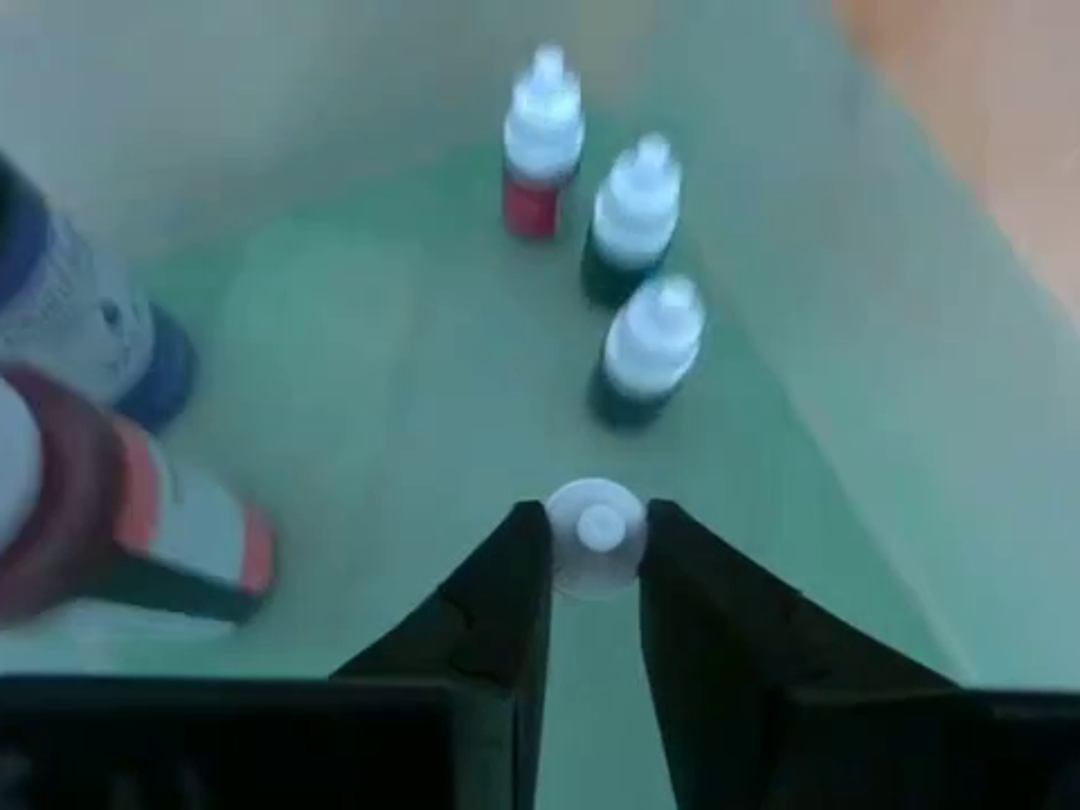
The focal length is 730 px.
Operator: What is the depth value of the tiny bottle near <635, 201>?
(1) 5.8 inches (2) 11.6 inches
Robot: 1
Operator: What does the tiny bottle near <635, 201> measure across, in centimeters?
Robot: 1.7 centimeters
